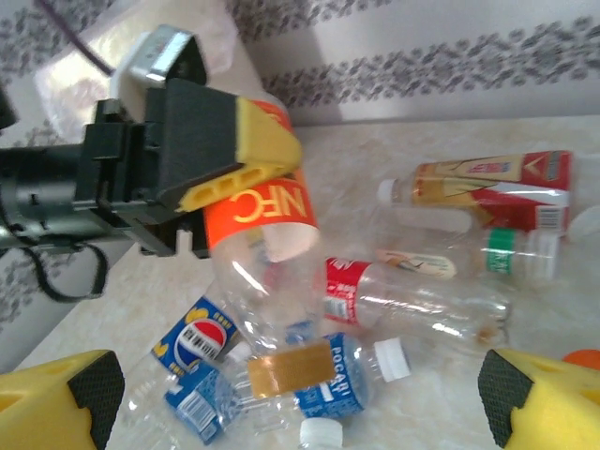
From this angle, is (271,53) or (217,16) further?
(271,53)

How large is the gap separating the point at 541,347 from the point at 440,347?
0.246ft

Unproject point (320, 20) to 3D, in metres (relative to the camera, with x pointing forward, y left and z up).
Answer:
(0.534, -0.029, 0.305)

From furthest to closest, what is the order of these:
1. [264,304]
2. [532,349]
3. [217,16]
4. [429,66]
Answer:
[429,66] > [217,16] > [532,349] > [264,304]

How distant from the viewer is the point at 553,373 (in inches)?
2.95

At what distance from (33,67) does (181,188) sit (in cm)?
62.3

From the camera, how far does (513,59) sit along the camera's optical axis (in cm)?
43.6

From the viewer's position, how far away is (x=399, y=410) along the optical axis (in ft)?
0.969

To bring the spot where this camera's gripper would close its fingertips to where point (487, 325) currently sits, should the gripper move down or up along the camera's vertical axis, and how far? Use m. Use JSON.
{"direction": "down", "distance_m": 0.041}

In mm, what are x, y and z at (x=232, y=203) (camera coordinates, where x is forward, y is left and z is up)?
(178, 32, 12)

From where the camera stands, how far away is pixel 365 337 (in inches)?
13.87

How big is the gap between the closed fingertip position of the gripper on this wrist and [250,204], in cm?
9.9

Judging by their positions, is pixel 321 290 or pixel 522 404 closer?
pixel 522 404

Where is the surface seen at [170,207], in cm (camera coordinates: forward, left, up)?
(16.5, 5.8, 1.0)

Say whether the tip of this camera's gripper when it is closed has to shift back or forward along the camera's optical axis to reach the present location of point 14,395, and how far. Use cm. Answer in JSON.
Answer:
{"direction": "back", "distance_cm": 2.3}

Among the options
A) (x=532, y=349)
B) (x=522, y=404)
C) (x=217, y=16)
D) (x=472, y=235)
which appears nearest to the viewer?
(x=522, y=404)

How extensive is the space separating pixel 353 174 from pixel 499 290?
267 mm

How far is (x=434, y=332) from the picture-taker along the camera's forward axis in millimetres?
321

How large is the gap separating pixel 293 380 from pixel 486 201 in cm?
26.2

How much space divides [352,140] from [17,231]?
0.496m

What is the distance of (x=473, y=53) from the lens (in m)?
0.455

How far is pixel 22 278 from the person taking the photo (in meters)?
0.610

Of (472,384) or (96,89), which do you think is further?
(96,89)

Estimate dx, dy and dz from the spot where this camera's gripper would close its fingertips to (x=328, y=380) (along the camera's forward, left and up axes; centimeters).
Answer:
(7.2, -1.2, -3.2)

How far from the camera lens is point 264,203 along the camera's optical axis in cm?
17.7

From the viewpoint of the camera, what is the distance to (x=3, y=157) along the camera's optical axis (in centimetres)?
18.6

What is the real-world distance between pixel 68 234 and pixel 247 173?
10.4cm
